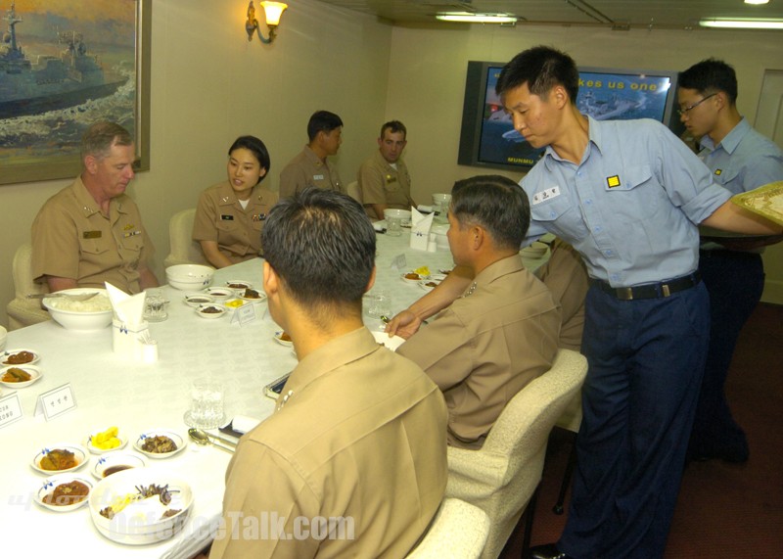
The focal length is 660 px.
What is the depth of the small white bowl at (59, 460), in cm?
150.9
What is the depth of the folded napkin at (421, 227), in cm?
409.8
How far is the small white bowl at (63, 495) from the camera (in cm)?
137.6
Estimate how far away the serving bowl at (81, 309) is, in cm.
227.1
